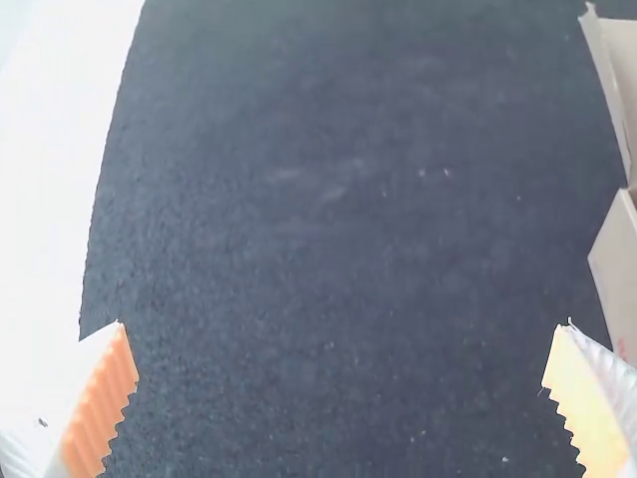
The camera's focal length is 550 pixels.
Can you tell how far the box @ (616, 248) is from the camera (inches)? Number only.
12.4

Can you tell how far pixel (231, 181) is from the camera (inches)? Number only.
17.8

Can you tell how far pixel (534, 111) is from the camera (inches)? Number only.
17.7

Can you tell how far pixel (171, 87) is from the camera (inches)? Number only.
21.0

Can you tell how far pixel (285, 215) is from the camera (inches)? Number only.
16.7

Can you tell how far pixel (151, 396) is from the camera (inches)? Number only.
14.2

